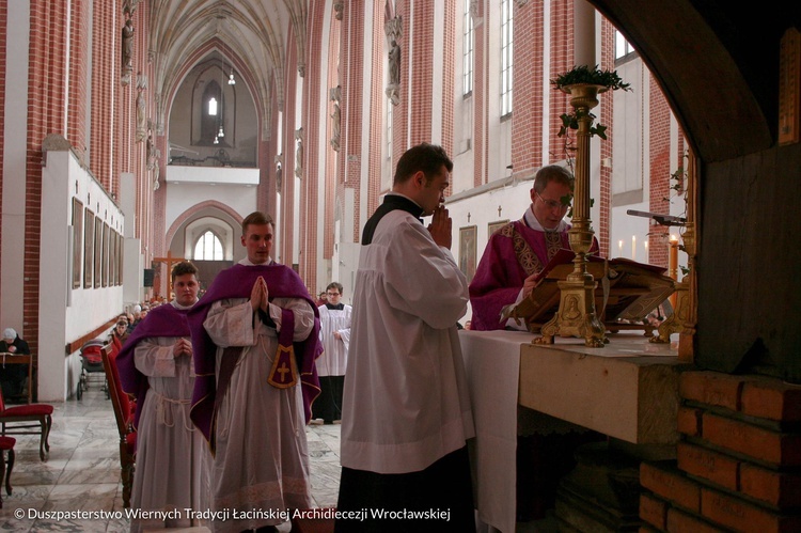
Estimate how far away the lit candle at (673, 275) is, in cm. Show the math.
Endpoints: (673, 234), (673, 309)
Physical size ≈ 33.6 cm
Size in the image = 309 - 234 = 75 px
Focal length ≈ 770 px
Distance from the camera = focal length * physical size / size in the image = 770 * 33.6 / 75 = 345.0 cm
